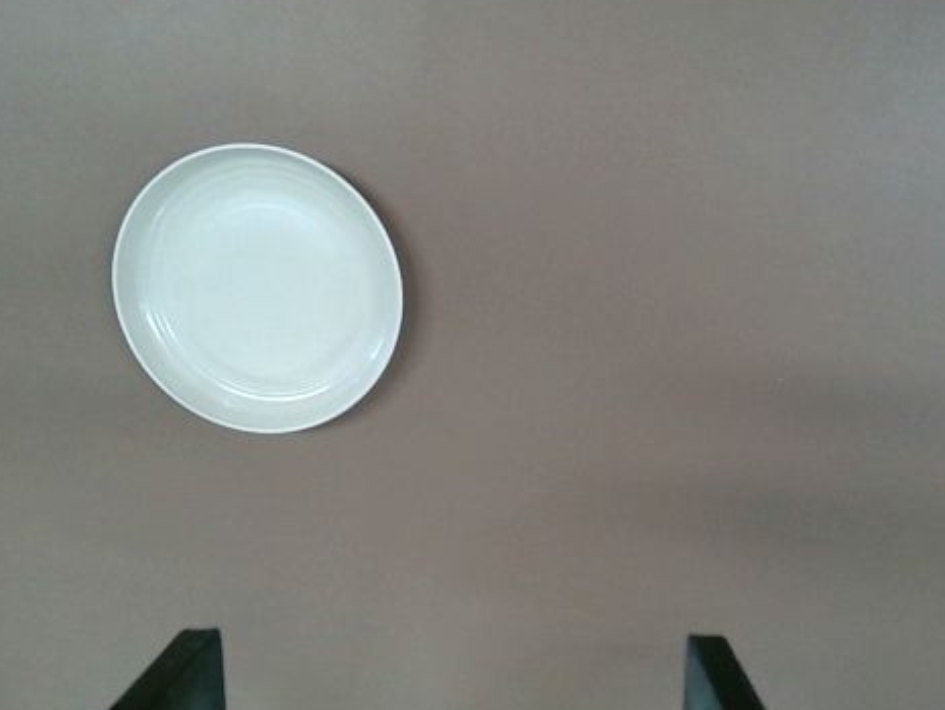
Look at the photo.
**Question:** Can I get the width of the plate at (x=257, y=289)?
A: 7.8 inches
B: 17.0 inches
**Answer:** A

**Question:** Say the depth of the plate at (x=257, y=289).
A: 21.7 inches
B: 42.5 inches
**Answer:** A

